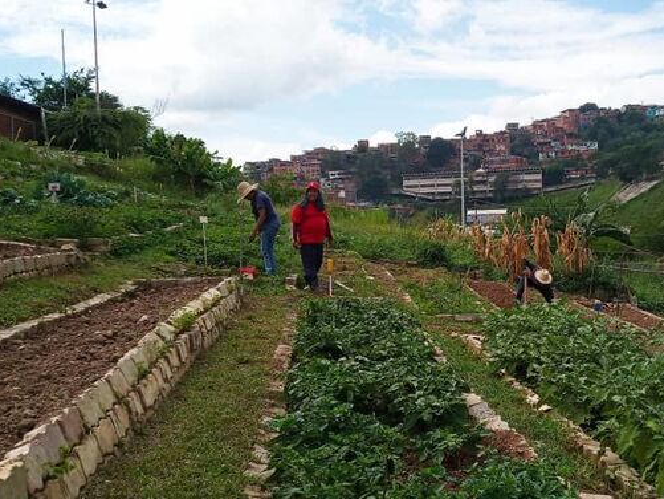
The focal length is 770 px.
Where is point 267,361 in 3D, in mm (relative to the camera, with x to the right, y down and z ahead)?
(-583, 1007, 6922)

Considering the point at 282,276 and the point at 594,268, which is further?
the point at 594,268

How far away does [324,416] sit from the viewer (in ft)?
15.2

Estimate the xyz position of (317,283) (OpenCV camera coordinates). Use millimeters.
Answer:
(-215, 501, 11407)

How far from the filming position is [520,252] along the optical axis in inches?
697

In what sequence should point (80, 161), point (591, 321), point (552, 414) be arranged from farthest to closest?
point (80, 161), point (591, 321), point (552, 414)

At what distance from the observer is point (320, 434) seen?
447 centimetres

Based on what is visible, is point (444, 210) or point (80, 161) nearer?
point (80, 161)

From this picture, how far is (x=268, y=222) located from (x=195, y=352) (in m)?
4.98

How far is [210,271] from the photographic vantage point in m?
11.7

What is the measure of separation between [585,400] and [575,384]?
0.20 m

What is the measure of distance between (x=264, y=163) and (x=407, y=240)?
5450 cm

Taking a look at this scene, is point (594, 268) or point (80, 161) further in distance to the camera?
point (80, 161)

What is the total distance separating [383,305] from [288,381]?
3.26m

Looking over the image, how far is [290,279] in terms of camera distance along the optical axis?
11580 mm

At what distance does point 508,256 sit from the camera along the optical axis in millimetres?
18079

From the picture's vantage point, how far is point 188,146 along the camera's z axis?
80.7ft

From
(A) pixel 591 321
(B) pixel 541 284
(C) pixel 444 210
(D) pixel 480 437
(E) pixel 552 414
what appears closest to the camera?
(D) pixel 480 437

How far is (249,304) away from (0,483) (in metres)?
6.84

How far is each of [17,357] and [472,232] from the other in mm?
16064

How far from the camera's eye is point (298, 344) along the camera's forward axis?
7224 mm

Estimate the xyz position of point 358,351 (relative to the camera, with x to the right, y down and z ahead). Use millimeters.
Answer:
(232, 886, 6707)

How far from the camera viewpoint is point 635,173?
4785 centimetres
